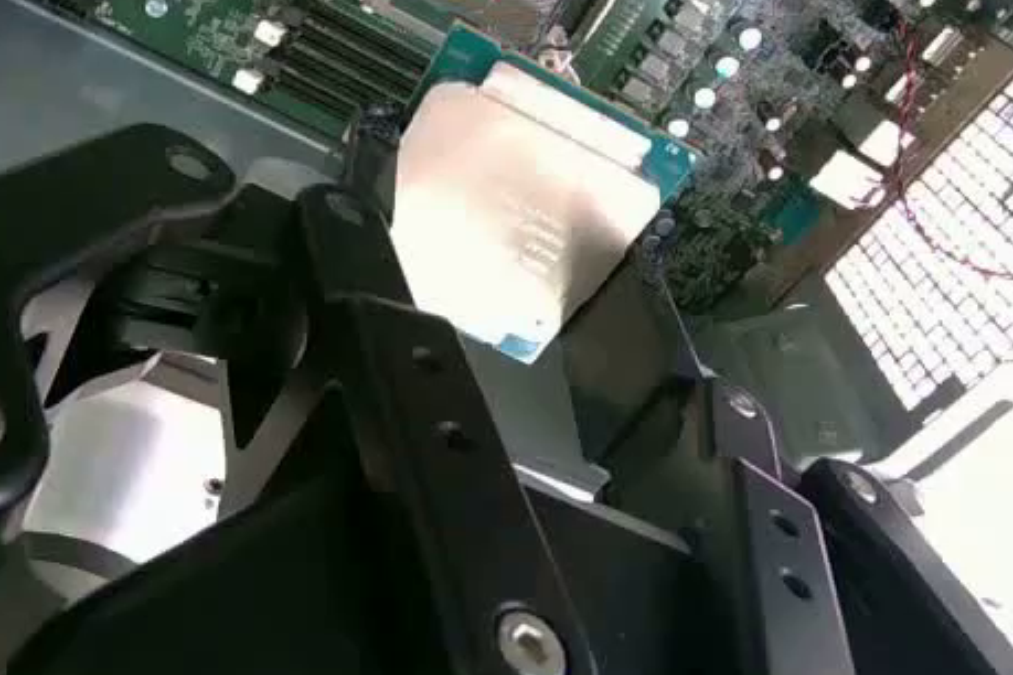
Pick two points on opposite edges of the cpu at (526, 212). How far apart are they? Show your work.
True size ~ 4.7 cm
Edge pixels: (399, 139), (615, 264)
Size in pixels = sqrt((615 - 399)**2 + (264 - 139)**2) = 250 px
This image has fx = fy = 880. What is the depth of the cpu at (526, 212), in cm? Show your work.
Distance = focal length * true size / size in pixels = 880 * 4.7 / 250 = 16.5 cm
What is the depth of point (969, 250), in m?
0.28
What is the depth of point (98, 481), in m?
0.41
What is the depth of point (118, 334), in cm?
10.7
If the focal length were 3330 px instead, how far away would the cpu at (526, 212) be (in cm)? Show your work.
Distance = focal length * true size / size in pixels = 3330 * 4.7 / 250 = 62.6 cm
